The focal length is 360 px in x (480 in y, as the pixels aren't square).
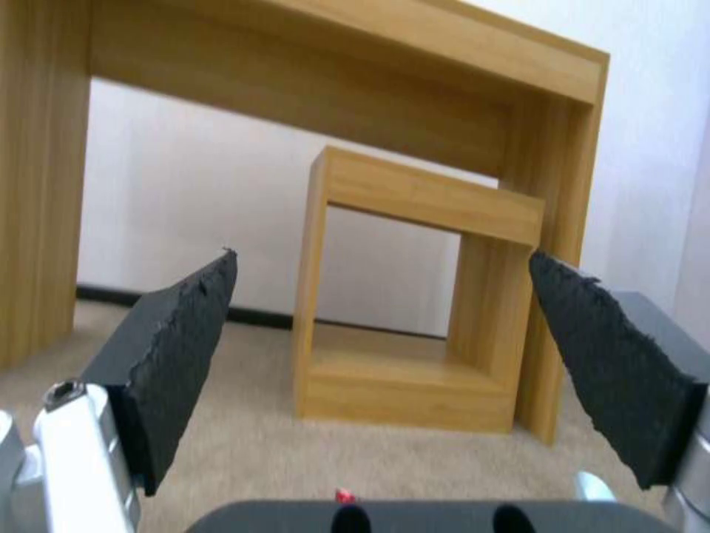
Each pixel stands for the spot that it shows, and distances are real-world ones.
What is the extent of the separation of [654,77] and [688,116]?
0.789ft

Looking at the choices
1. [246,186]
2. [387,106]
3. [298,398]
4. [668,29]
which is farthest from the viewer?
[668,29]

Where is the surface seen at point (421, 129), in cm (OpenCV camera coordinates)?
(21.8, -33.6, 115.2)

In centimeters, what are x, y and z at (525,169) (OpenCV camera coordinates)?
(53.4, -23.1, 109.9)

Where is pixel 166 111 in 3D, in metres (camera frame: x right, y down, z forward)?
(-0.686, -0.428, 1.286)

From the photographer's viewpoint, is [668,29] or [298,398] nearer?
[298,398]

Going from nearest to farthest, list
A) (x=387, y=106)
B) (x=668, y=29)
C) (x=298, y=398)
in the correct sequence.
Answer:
(x=298, y=398), (x=387, y=106), (x=668, y=29)

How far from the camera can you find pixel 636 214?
1.693 meters

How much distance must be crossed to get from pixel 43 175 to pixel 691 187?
2.574 metres

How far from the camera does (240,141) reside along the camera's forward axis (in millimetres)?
1342

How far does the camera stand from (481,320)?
109.6cm

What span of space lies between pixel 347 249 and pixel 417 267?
305mm

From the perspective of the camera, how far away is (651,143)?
1.678 meters

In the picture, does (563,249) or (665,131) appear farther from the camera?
(665,131)

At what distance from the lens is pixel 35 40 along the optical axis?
0.767 m

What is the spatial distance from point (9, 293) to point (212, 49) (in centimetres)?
66.0

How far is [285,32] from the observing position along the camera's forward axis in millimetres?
928

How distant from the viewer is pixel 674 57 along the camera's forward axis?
65.55 inches

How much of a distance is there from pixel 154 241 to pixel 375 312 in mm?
862

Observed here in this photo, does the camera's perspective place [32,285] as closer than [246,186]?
Yes

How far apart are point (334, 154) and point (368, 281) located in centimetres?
70.9

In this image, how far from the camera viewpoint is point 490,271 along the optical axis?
108.1cm

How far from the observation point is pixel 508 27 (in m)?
0.836
